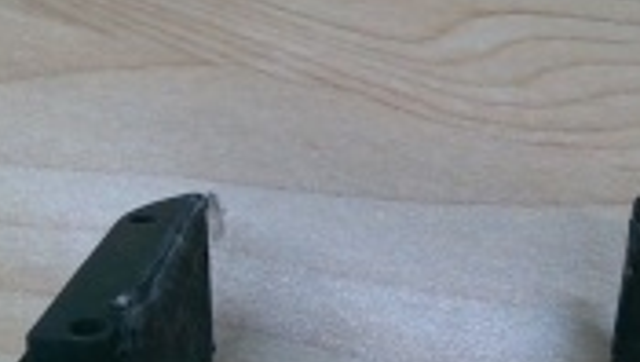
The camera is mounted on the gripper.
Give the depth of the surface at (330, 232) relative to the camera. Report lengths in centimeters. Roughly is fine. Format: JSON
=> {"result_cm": 12}
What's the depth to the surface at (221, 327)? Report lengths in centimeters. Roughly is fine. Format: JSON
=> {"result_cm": 11}
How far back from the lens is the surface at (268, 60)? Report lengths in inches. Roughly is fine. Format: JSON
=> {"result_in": 5}
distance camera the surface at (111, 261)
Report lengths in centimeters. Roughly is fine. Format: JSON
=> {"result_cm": 8}
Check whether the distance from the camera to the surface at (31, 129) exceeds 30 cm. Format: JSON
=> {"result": false}
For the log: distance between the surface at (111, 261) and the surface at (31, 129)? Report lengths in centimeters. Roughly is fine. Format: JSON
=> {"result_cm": 6}
